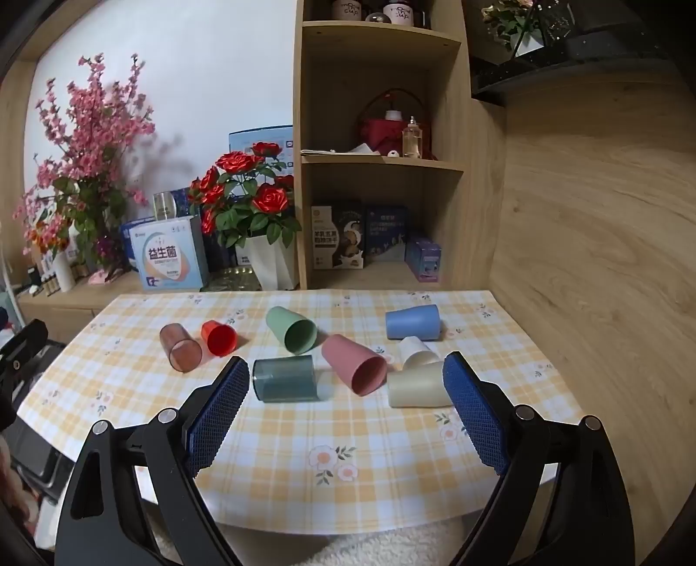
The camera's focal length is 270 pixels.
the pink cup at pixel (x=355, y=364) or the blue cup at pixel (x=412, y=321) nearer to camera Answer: The pink cup is nearer the lens.
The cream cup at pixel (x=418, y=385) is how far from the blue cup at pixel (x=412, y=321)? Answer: Straight line: 17.3 cm.
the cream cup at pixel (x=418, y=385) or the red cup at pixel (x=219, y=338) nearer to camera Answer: The cream cup is in front.
